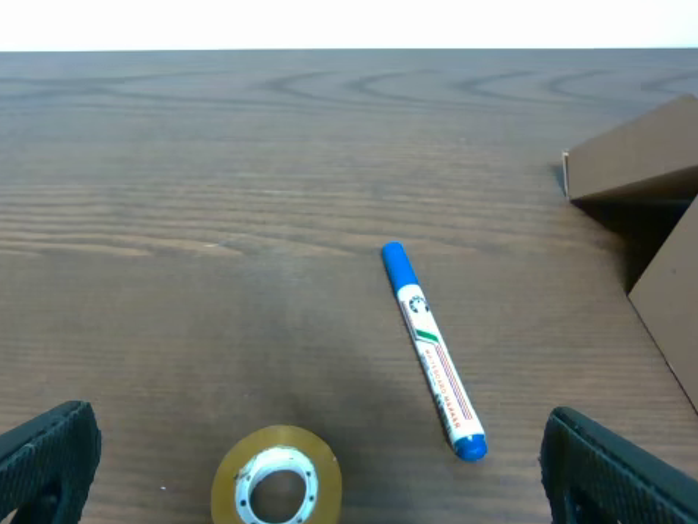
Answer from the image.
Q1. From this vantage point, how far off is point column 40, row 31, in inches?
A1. 20.8

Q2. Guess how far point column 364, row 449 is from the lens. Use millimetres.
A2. 232

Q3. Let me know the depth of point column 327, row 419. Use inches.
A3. 9.6

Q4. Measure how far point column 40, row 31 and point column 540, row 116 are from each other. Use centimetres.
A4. 56.1

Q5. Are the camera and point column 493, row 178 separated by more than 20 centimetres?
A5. yes

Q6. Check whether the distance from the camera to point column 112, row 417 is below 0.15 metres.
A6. no

